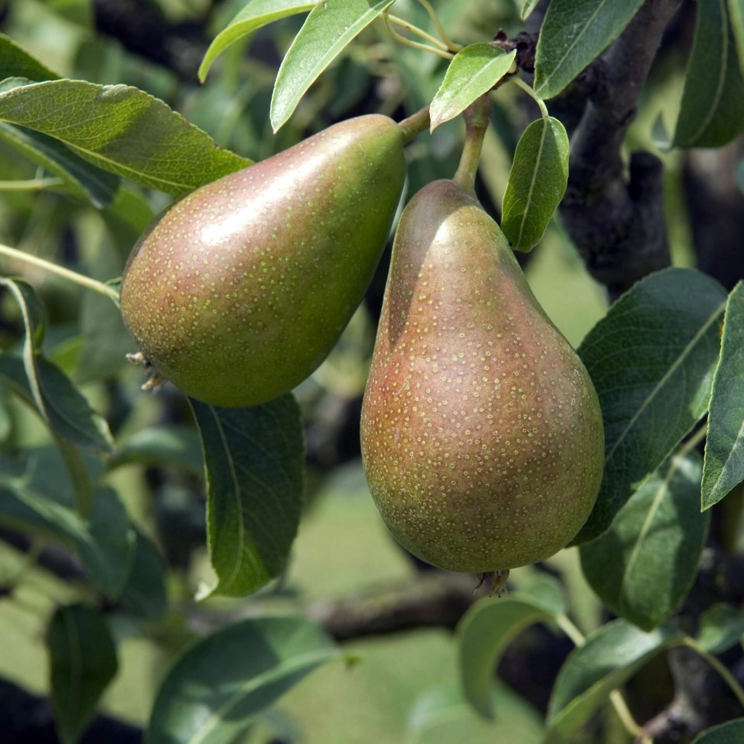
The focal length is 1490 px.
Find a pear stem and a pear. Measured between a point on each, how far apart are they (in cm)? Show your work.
Pear stem: at (473, 142), depth ≈ 40.0 cm
Pear: at (474, 400), depth ≈ 36.6 cm
Difference in the image plane ≈ 6.9 cm
Depth difference = 40.0 − 36.6 = 3.4 cm
Distance = √(difference in the image plane² + depth difference²) = √(6.9² + 3.4²) = 7.7 cm
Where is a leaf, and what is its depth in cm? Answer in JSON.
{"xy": [650, 378], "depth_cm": 43.5}
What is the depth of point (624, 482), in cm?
41.5
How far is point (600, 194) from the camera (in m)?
0.46
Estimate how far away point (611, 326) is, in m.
0.43
